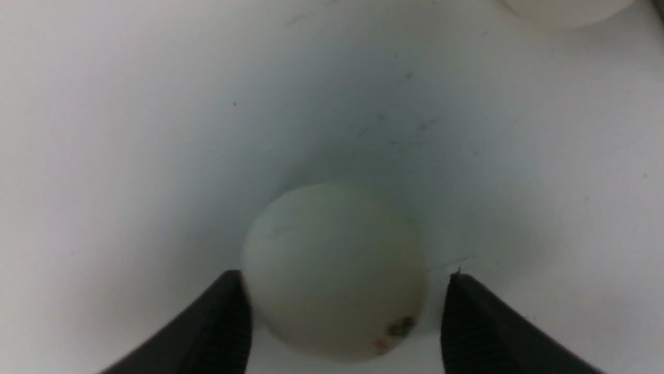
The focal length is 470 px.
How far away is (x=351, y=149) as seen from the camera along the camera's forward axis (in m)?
0.128

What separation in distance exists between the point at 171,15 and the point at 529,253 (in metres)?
0.118

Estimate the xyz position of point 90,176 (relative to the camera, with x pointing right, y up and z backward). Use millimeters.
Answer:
(-65, 4, -125)

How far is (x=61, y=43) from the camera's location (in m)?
0.128

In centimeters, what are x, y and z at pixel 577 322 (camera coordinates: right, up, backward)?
(6.5, -3.5, -12.6)

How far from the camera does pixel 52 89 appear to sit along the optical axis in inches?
4.99

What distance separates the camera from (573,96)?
0.132 metres

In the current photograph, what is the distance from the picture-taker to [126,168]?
12.6 centimetres

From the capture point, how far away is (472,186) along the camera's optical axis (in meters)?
0.128

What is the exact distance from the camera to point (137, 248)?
124 millimetres

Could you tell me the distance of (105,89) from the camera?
0.127 meters

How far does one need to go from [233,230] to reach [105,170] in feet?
0.124

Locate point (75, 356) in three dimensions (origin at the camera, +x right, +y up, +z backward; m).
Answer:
(-0.066, -0.042, -0.120)

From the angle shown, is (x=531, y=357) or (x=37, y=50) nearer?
(x=531, y=357)

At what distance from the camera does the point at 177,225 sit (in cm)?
12.5

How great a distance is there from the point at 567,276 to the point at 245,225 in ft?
0.288

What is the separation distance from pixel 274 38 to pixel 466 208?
0.231 feet

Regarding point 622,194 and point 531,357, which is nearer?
point 531,357

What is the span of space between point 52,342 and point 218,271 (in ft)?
0.149

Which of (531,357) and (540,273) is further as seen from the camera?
(540,273)
